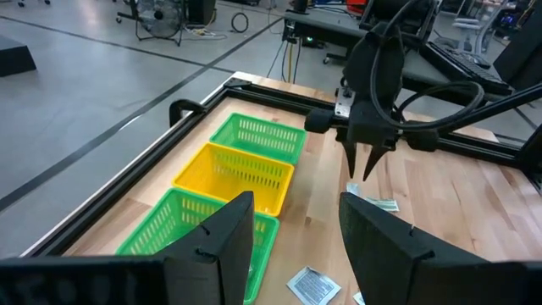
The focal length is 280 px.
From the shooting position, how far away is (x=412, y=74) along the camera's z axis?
87.3cm

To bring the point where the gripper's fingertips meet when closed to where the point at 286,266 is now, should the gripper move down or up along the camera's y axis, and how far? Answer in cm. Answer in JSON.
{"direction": "down", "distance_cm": 13.0}

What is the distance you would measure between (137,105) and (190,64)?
96.9 cm

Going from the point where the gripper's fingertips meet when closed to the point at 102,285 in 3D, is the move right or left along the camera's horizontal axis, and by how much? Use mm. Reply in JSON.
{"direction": "left", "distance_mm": 33}

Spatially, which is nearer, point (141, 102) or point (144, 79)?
point (141, 102)

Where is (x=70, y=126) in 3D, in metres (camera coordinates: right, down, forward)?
(-1.400, -0.195, 1.879)

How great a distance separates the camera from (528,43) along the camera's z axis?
3.121 metres

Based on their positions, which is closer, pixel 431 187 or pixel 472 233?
pixel 472 233

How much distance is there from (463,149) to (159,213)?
65.1cm

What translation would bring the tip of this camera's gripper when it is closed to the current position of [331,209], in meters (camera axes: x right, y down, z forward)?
(0.087, 0.072, 0.348)

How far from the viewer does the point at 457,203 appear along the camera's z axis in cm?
50.1

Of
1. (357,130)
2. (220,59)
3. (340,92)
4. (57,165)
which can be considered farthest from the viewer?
(220,59)

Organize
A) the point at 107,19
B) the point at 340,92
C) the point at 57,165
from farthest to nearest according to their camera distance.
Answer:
1. the point at 107,19
2. the point at 57,165
3. the point at 340,92

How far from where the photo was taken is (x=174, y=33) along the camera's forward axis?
351.2cm

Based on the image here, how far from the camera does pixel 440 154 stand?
2.049 ft

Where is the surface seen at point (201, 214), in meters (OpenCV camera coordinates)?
(-0.098, 0.082, 0.377)

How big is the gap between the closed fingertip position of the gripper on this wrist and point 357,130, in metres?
0.267

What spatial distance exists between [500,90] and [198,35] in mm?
3688

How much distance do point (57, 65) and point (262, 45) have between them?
2.296 metres

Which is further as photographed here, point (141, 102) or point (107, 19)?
point (107, 19)

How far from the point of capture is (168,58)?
3.021 metres

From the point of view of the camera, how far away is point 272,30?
13.996ft

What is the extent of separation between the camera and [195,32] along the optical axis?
12.330 ft

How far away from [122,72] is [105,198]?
2.715m

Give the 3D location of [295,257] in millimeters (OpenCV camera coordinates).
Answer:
(31, 142, 379)

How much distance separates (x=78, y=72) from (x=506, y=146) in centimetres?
317.5

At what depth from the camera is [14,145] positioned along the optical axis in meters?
1.682
